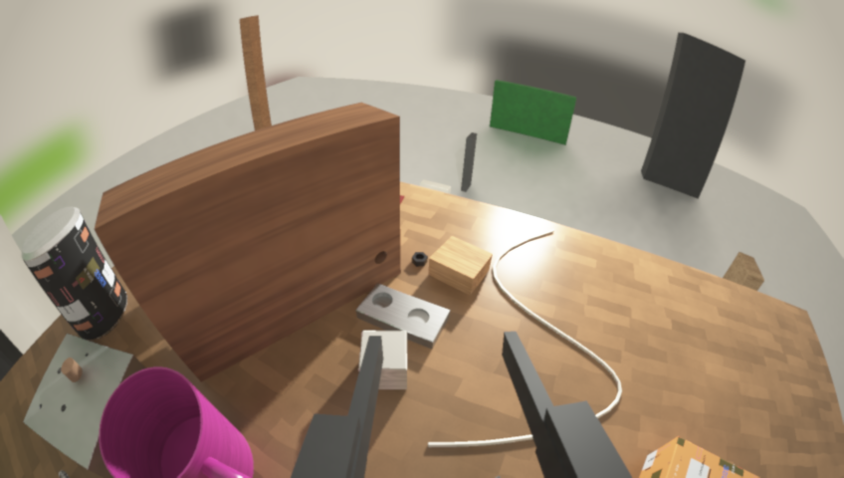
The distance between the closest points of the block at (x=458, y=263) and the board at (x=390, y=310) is 3.1 centimetres.
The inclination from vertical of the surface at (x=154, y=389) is 0°.
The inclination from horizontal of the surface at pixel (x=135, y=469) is 89°.
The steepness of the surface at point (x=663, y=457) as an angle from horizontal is 90°.
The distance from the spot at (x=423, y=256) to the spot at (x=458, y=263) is 4.1 centimetres.
